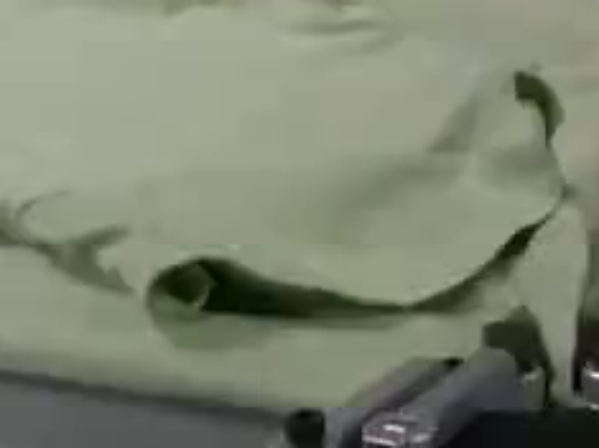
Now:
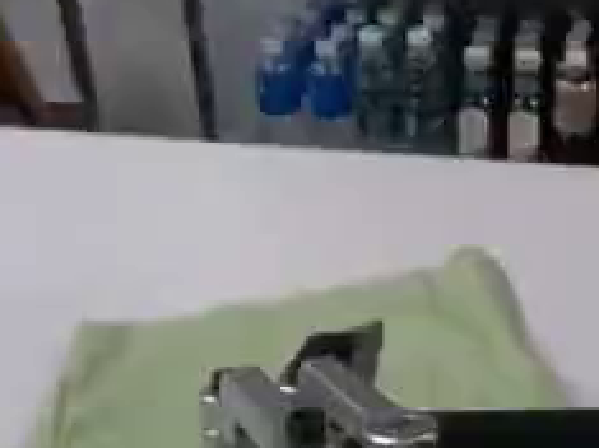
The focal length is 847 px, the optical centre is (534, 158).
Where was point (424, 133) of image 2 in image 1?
hidden
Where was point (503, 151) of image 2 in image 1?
hidden
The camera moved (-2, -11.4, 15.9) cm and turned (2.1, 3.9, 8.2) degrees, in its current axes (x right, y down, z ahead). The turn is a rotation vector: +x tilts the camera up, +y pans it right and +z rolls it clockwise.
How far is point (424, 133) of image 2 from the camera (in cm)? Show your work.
Match in image 1: hidden, so can't triangulate
Estimated depth ≈ 126.4 cm
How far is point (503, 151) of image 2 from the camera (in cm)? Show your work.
Match in image 1: hidden, so can't triangulate
Estimated depth ≈ 128.1 cm
